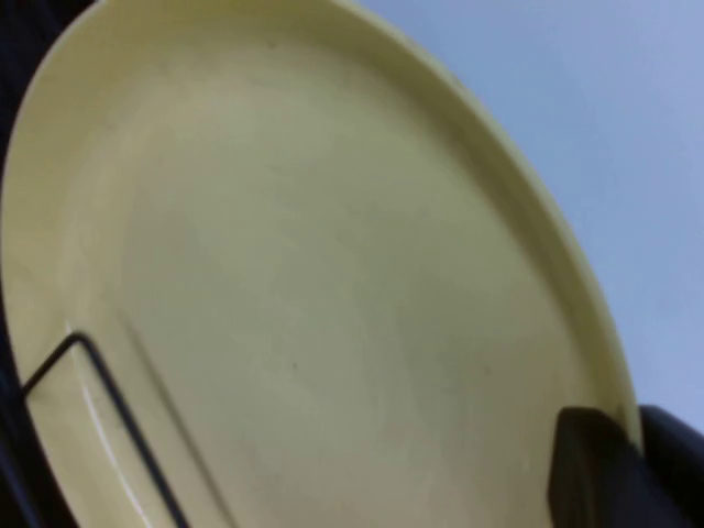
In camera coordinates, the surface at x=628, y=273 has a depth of 11.8 inches.
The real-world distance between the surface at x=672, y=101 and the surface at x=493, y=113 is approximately 3.2 inches.
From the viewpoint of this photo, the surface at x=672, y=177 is 10.9 inches away.
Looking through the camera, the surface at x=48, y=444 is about 7.9 inches away.
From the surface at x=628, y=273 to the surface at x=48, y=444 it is 9.6 inches.
